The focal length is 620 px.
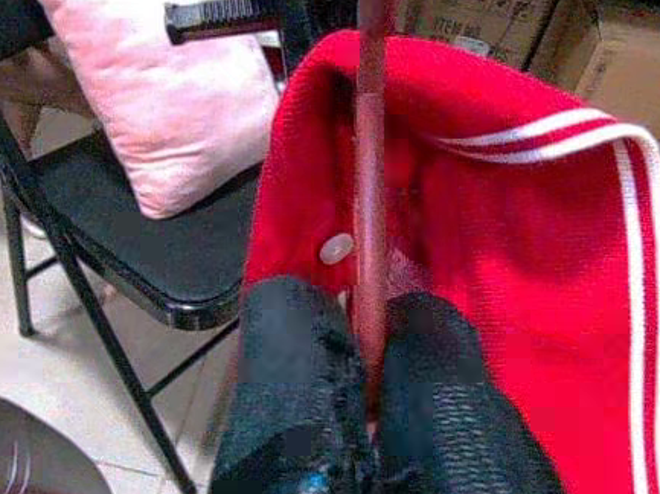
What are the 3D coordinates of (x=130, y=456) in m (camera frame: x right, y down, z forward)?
(-0.318, 0.334, 0.955)

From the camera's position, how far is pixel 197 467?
0.954 meters

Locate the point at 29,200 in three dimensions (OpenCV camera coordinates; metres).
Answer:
(-0.368, -0.056, 0.736)

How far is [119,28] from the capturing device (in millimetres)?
703

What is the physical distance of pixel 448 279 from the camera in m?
0.134

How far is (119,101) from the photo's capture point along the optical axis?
736 mm

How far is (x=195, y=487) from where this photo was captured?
0.932m

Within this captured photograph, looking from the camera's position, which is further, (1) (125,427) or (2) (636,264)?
(1) (125,427)

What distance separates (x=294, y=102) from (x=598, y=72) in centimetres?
139.5

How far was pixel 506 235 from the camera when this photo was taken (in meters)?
0.118

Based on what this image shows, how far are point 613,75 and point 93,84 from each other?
3.572 feet

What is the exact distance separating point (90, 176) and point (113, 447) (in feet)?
1.436

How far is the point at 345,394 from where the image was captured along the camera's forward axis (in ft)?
0.222

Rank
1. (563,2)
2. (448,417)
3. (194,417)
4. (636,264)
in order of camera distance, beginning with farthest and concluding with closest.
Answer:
1. (563,2)
2. (194,417)
3. (636,264)
4. (448,417)

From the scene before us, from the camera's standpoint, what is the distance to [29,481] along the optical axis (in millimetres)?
394

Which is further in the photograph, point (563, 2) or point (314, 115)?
point (563, 2)

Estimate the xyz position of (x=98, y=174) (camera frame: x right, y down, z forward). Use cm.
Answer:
(-32.4, -10.0, 84.4)

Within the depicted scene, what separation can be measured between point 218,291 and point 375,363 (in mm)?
684

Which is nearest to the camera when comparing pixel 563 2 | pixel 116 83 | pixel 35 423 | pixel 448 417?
pixel 448 417

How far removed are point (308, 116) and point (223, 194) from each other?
0.754m

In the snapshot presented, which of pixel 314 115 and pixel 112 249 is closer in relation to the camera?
pixel 314 115

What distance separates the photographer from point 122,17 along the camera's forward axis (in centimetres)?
70.0
